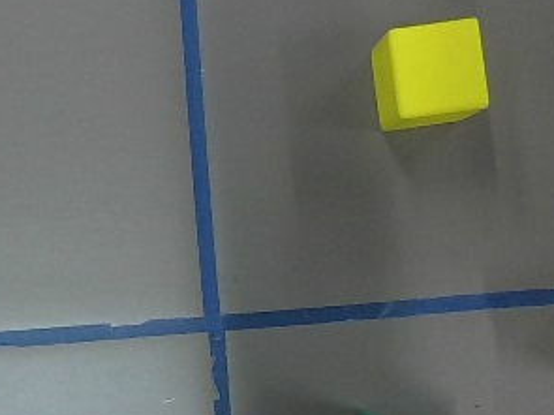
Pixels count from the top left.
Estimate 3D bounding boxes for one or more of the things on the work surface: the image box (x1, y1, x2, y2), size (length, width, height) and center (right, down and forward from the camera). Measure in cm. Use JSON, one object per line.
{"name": "yellow cube", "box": [372, 17, 490, 131], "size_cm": [5.6, 5.4, 4.9], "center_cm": [8.0, -7.0, 51.8]}

